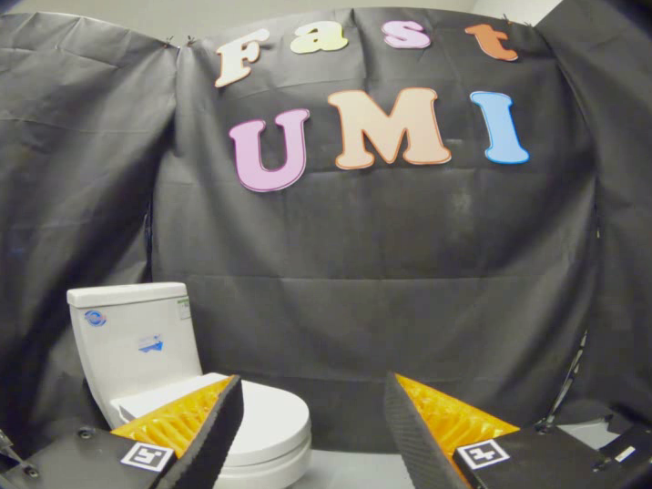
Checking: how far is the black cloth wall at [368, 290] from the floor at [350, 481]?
About 0.676 m
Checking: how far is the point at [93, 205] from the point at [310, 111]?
About 0.780 m
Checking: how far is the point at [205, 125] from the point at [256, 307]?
About 0.789 m
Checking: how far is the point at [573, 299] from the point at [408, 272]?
About 0.551 m
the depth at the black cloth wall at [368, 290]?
About 0.838 m
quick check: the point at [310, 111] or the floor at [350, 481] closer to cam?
The floor at [350, 481]
